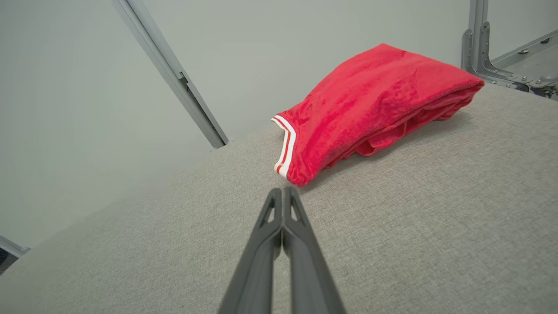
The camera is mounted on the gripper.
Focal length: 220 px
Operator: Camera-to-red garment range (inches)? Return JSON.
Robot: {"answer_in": 8.6}
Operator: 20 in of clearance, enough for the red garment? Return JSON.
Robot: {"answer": true}
